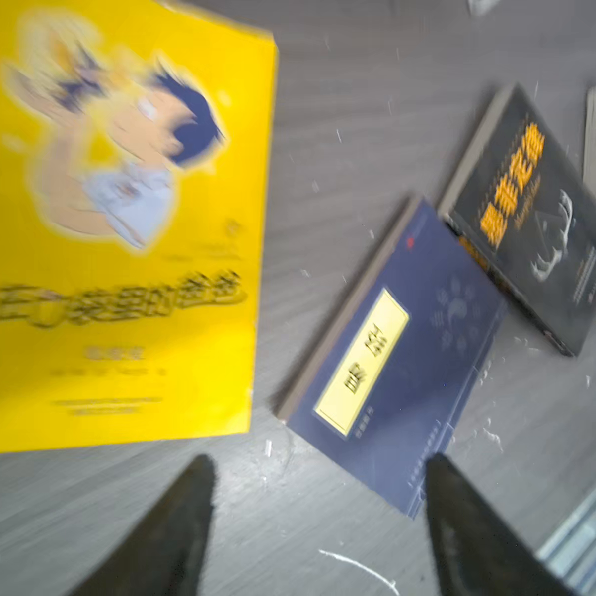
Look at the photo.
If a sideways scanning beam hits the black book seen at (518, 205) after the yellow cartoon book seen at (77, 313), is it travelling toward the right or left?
right
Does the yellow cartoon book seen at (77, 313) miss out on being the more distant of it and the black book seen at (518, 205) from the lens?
yes
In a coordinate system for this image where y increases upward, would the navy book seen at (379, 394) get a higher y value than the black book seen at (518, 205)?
no
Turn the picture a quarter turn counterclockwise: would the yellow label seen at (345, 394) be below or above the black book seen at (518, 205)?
below
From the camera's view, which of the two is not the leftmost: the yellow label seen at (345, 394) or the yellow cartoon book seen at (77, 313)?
the yellow label
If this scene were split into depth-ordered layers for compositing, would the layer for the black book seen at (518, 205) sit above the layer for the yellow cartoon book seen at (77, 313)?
no
